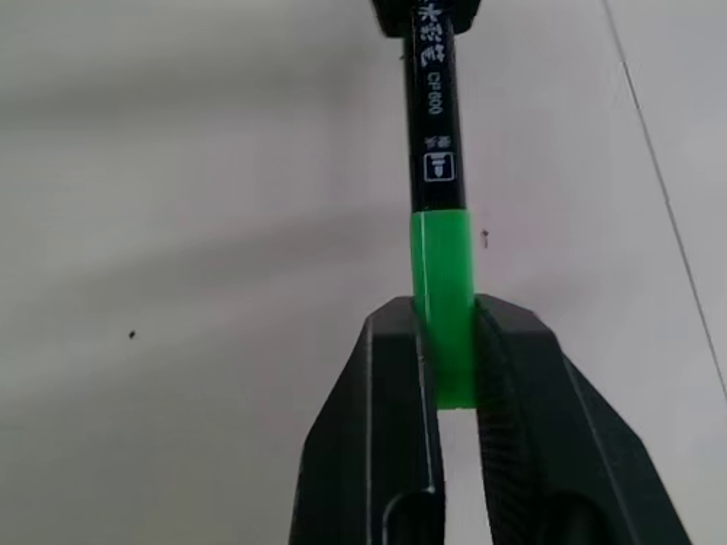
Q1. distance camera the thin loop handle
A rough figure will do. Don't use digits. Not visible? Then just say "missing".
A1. missing

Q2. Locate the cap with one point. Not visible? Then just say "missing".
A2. [446, 286]

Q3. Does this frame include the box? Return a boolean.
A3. false

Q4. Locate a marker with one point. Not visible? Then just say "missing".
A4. [431, 96]

